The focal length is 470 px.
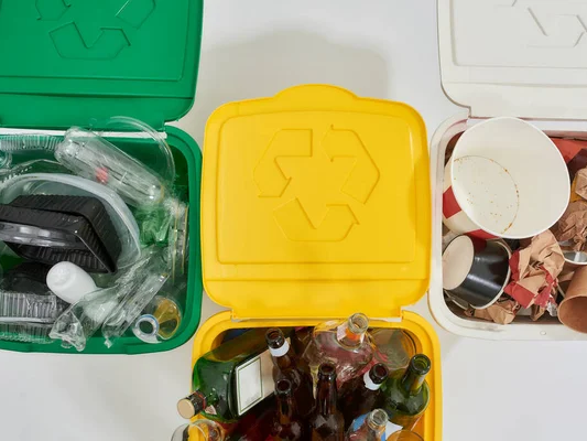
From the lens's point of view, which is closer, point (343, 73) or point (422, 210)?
point (422, 210)

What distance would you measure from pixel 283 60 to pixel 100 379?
0.82m

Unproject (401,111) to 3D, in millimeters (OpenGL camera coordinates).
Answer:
(203, 204, -878)

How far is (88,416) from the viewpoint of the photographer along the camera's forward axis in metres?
1.00

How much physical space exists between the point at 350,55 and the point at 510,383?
2.69ft

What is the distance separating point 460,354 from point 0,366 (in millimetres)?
990

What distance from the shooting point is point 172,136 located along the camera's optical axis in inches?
36.7

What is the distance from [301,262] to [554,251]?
48cm

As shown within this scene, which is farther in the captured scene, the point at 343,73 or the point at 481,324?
the point at 343,73

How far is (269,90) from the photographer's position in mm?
1107

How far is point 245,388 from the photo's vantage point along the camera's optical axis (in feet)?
2.50

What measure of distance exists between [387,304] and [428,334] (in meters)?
0.09

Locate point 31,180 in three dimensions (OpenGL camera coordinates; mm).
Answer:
(-480, 74, -871)

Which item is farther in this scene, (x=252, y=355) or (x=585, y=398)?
(x=585, y=398)

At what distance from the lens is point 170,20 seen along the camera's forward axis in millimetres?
935

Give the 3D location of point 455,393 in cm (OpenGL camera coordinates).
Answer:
(34, -36, -99)

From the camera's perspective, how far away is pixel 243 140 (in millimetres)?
875

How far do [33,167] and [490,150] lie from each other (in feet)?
3.04

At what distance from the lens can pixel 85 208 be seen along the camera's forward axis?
2.59ft

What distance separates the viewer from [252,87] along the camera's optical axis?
43.5 inches

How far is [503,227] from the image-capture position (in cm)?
92
